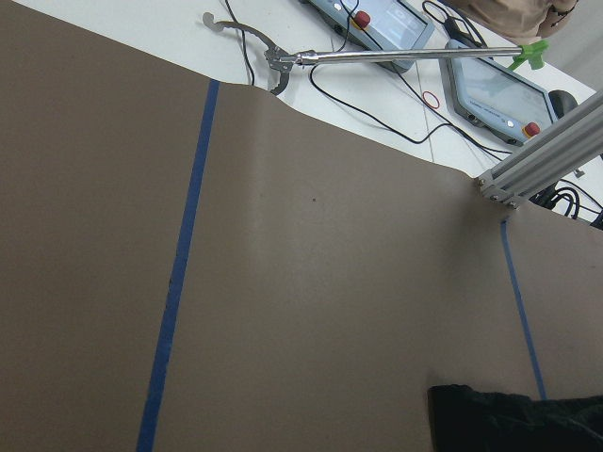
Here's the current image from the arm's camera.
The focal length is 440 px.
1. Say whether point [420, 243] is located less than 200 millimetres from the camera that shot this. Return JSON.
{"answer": false}
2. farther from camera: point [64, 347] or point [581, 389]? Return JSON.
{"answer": "point [581, 389]"}
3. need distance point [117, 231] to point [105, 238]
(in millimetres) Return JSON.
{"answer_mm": 11}
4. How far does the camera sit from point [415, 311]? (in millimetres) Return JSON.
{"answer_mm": 442}
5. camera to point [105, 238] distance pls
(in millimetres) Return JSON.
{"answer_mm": 335}
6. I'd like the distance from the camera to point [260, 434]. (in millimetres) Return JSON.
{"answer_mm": 320}
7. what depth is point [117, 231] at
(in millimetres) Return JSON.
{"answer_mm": 342}
